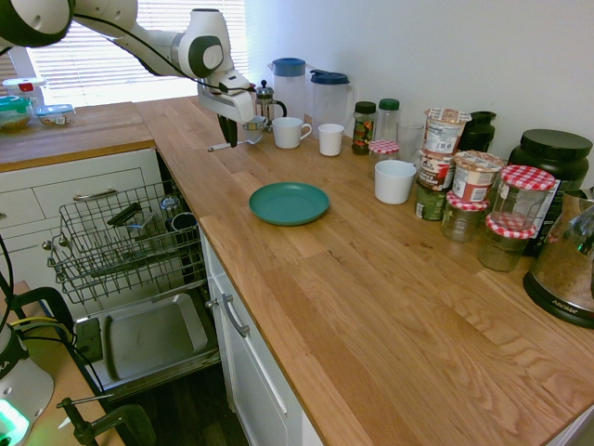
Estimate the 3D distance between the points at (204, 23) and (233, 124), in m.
0.26
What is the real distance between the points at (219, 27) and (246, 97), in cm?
16.1
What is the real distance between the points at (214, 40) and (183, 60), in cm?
8.6
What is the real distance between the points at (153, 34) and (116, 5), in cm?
24.9
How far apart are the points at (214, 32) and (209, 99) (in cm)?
20.3
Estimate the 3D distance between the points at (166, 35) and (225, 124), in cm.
27.1
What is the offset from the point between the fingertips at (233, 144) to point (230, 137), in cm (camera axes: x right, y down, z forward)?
-0.2, -1.4, -3.3
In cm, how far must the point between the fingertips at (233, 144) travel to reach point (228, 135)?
3.7
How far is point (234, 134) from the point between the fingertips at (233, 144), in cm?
4.1
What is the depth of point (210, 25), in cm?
79.8
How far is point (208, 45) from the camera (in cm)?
77.3
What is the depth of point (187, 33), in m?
0.77
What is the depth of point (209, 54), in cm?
78.4
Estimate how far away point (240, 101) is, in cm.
88.7
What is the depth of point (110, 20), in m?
0.57
